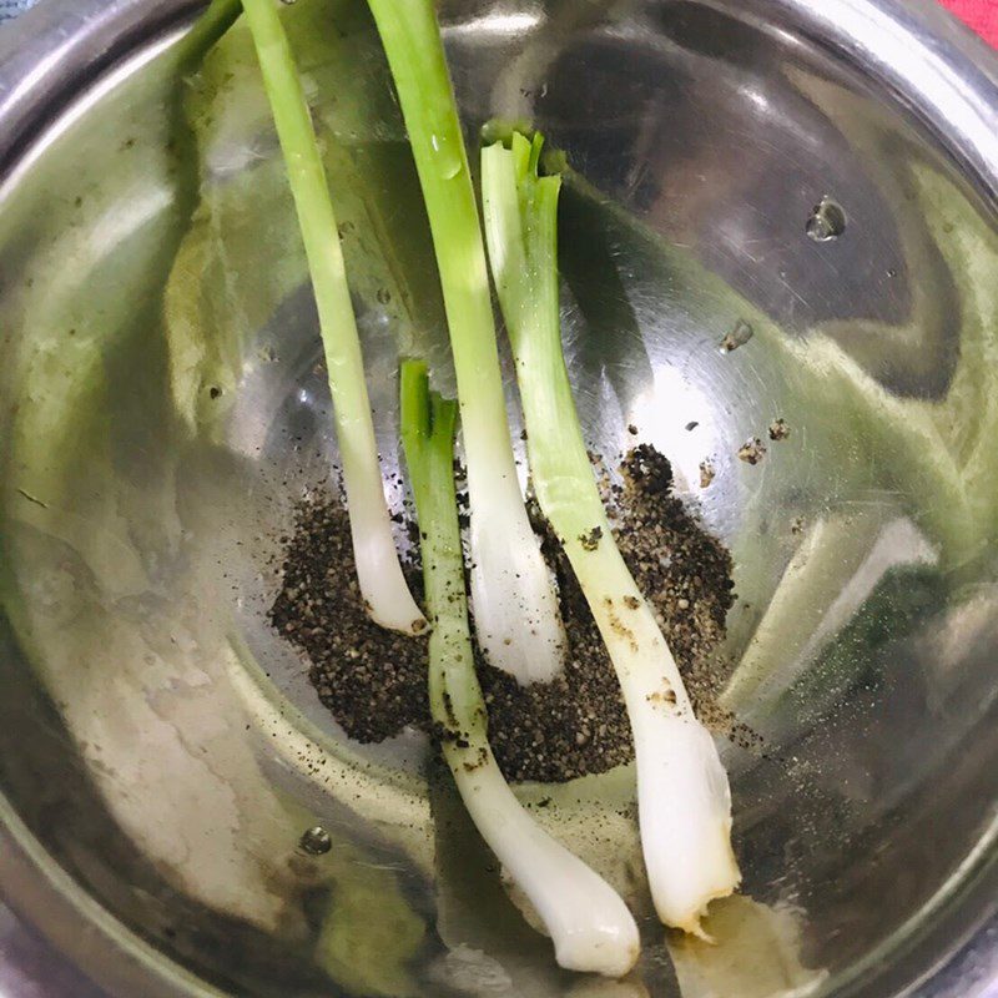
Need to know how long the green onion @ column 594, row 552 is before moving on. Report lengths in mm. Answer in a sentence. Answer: I'd say 119 millimetres.
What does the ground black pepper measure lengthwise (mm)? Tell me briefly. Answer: Approximately 68 millimetres.
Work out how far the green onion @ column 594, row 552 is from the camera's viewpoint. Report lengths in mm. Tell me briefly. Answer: Maybe 221 millimetres.
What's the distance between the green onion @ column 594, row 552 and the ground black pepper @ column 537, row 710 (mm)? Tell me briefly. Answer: About 26 millimetres.
